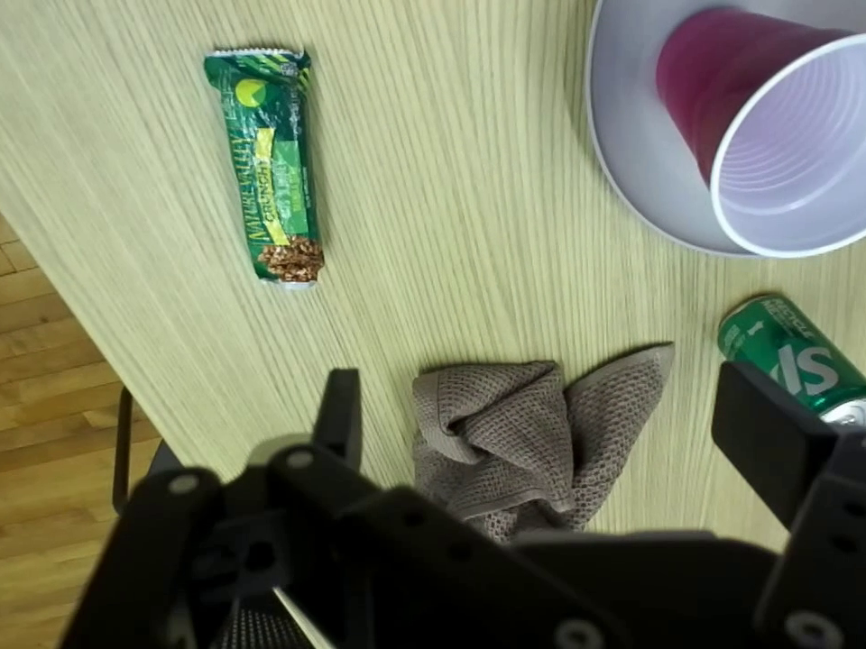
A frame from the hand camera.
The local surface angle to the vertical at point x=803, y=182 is 7 deg.
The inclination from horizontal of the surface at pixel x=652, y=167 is 12 deg.
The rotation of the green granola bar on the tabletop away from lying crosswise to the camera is 89 deg.
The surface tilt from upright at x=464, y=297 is 90 deg.
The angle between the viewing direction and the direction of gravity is 38 deg.
